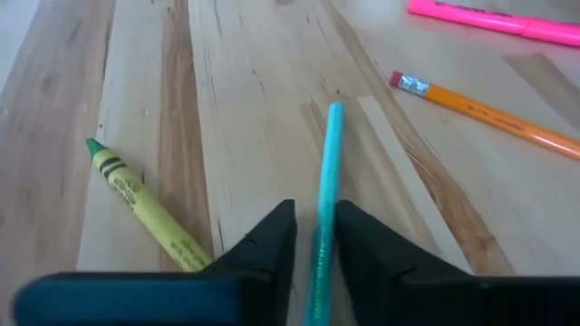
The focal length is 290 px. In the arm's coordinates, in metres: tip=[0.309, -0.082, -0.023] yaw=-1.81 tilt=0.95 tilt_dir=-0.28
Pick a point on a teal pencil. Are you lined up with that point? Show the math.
Teal pencil: at (327, 172)
Where the gripper would land if it went straight down: (318, 217)
Gap right in the image ≈ 0.004 m
Gap up in the image ≈ 0.016 m
Image right, in the arm's axes = (cos(yaw), sin(yaw)) = (cos(-1.81), sin(-1.81)) = (-0.237, -0.972)
Image up, in the arm's axes = (-sin(yaw), cos(yaw)) = (0.972, -0.237)
Move = gap right · image right + gap up · image up = 0.004 · (-0.237, -0.972) + 0.016 · (0.972, -0.237) = (0.015, -0.008) m
Goal = tip + move = (0.309, -0.082) + (0.015, -0.008) = (0.324, -0.090) m
Distance to move = √(0.015² + (-0.008)²) = 0.017 m
Lined up (within 0.02 m)? 0.017 < 0.02, so yes
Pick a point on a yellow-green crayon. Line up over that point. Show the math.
Yellow-green crayon: at (143, 201)
Where the gripper would land if it went straight down: (318, 217)
Gap right in the image ≈ -0.062 m
Gap up in the image ≈ 0.002 m
Image right, in the arm's axes = (cos(yaw), sin(yaw)) = (cos(-1.81), sin(-1.81)) = (-0.237, -0.972)
Image up, in the arm's axes = (-sin(yaw), cos(yaw)) = (0.972, -0.237)
Move = gap right · image right + gap up · image up = -0.062 · (-0.237, -0.972) + 0.002 · (0.972, -0.237) = (0.017, 0.060) m
Goal = tip + move = (0.309, -0.082) + (0.017, 0.060) = (0.326, -0.022) m
Distance to move = √(0.017² + 0.060²) = 0.062 m
Lined up already (within 0.02 m)? 0.062 ≥ 0.02, so no
